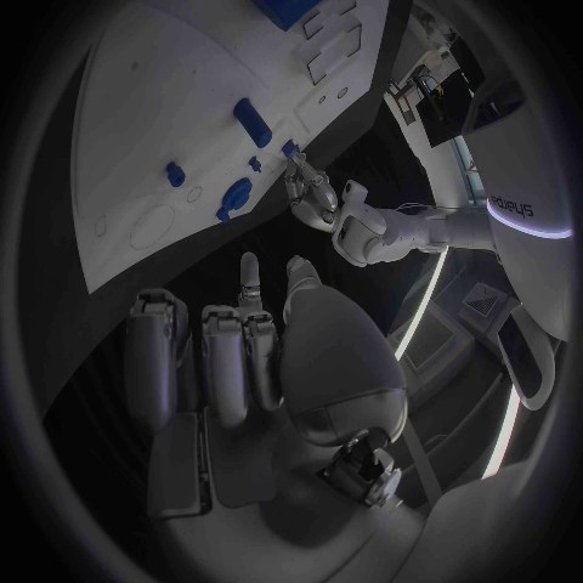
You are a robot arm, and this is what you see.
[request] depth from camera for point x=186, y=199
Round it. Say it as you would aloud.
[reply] Seventeen centimetres
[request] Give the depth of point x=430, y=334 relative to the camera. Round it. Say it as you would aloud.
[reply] One hundred seventy-four centimetres
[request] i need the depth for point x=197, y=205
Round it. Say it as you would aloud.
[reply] Twenty centimetres
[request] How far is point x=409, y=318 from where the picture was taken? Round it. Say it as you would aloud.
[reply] One hundred ninety-seven centimetres
